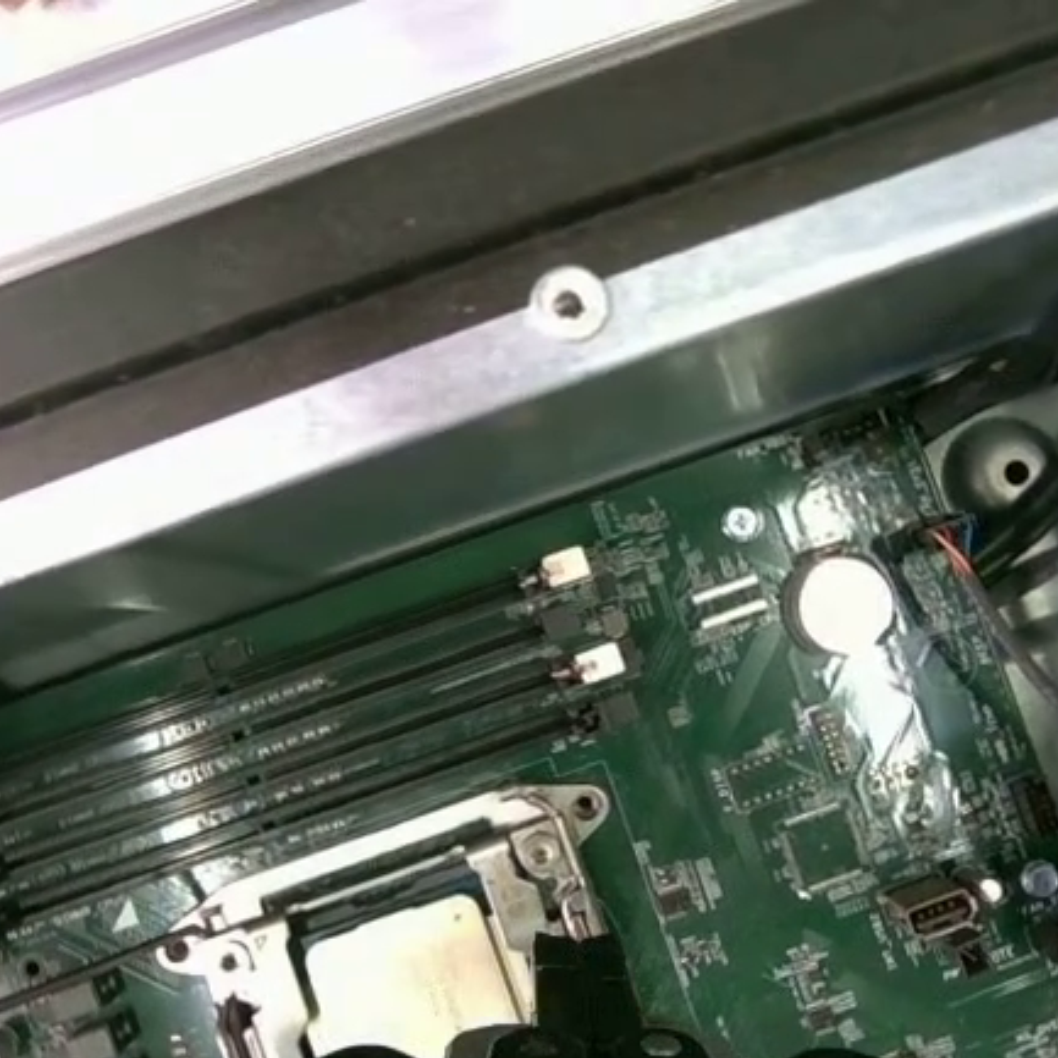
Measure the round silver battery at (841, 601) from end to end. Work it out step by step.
Real size ≈ 2.4 cm
Edges: (780, 601), (897, 601)
Apparent size = 897 − 780 = 117 px
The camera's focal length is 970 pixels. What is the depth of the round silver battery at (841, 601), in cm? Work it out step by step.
Distance = focal length × real size / apparent size = 970 × 2.4 / 117 = 19.9 cm
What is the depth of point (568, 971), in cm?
13.9
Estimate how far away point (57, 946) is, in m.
0.209
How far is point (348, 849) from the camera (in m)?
0.209
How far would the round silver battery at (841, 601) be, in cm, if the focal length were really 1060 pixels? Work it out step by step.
Distance = focal length × real size / apparent size = 1060 × 2.4 / 117 = 21.7 cm
